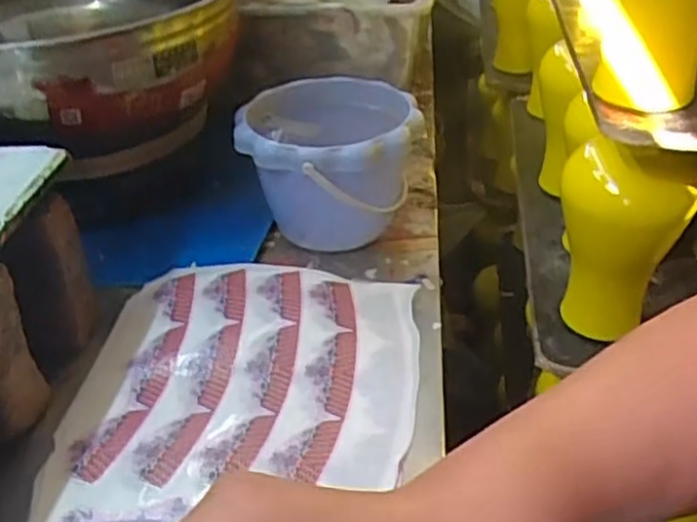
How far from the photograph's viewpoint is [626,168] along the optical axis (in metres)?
0.563

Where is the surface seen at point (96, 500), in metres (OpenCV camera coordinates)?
(-0.152, 0.144, 0.440)

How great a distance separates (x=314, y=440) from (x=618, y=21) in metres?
0.617

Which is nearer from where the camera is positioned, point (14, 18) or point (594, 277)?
point (594, 277)

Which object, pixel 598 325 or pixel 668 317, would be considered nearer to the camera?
pixel 668 317

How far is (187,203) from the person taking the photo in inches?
29.20

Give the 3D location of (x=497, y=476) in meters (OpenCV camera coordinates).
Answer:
(0.054, 0.078, 0.265)

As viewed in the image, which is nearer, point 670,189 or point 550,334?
point 670,189

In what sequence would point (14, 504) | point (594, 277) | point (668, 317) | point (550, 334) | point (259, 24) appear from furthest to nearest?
point (259, 24) > point (550, 334) > point (594, 277) > point (14, 504) > point (668, 317)

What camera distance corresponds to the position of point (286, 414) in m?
0.500

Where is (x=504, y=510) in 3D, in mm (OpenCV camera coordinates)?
(53, 85, 250)

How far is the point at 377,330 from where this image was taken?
1.859 ft

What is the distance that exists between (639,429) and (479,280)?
3.414ft

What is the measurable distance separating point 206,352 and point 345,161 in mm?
184

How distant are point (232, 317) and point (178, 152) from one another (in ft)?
0.678

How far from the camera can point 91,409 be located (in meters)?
0.508

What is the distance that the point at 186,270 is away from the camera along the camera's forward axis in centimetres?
63.5

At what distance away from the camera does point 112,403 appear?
513mm

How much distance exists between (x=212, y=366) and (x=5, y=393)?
140 mm

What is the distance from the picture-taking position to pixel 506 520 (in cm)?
24.8

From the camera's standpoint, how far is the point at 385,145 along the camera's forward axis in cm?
60.0

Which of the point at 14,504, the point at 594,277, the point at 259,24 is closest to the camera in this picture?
the point at 14,504

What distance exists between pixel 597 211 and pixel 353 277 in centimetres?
20.6
